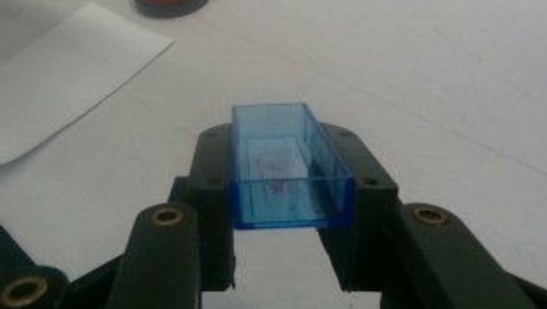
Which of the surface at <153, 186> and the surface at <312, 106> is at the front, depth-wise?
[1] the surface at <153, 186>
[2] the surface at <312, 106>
[1]
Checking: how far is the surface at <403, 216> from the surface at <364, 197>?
0.8 centimetres
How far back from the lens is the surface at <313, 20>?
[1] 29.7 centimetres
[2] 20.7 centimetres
[1]
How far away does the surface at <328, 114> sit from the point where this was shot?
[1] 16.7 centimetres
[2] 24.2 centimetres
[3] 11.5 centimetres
[2]
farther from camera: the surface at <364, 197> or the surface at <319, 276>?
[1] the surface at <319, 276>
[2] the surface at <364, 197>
[1]
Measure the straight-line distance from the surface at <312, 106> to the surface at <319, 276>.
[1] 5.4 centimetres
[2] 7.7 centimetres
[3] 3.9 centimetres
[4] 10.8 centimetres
[4]
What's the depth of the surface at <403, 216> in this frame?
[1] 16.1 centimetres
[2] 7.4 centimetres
[2]
